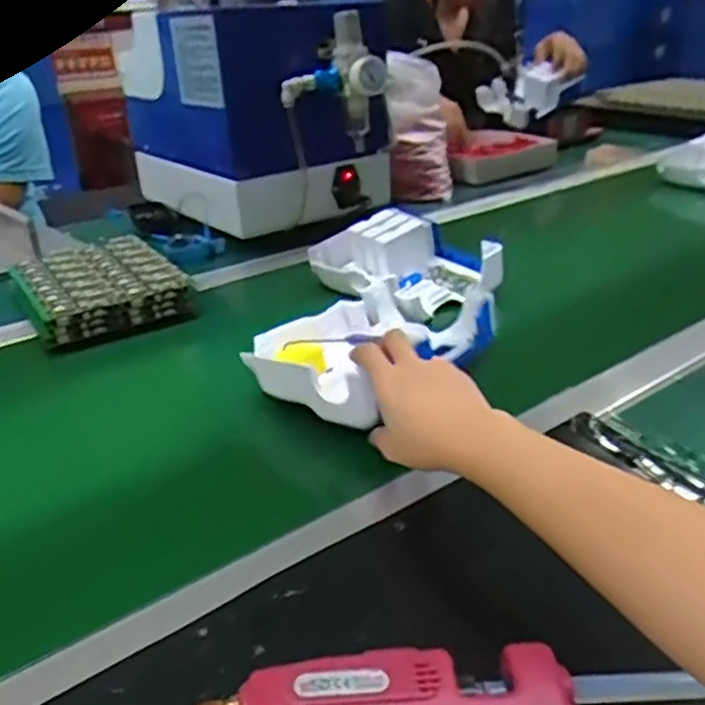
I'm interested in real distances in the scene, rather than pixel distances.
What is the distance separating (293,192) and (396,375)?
48.8cm

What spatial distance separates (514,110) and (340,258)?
747 millimetres

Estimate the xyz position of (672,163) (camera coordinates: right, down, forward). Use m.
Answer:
(0.518, -0.305, 1.150)

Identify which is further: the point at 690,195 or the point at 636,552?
the point at 690,195

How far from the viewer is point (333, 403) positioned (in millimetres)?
517

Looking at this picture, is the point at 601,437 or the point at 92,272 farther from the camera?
the point at 92,272

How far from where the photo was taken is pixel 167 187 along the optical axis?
1035 mm

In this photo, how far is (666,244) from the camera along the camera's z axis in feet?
4.171

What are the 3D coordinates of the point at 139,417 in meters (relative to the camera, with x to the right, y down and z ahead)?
(-0.328, 0.100, 1.096)

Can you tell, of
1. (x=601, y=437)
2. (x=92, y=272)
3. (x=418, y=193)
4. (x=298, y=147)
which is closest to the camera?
(x=601, y=437)

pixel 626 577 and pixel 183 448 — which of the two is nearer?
pixel 626 577

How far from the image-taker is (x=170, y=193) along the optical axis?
103.0 centimetres

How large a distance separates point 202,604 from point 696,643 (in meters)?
0.249

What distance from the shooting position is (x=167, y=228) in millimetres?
985

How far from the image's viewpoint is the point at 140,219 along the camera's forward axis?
104.8 cm

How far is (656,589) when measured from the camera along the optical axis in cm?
28.7

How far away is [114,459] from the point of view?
1.098 meters

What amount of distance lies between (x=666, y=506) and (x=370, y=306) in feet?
1.321

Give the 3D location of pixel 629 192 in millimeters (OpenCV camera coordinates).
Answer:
(482, -278, 1237)

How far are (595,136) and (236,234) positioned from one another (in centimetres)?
93.7

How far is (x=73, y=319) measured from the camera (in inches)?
26.72

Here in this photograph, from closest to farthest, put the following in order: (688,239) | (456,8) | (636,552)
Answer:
(636,552) → (688,239) → (456,8)

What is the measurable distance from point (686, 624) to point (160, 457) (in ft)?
3.085
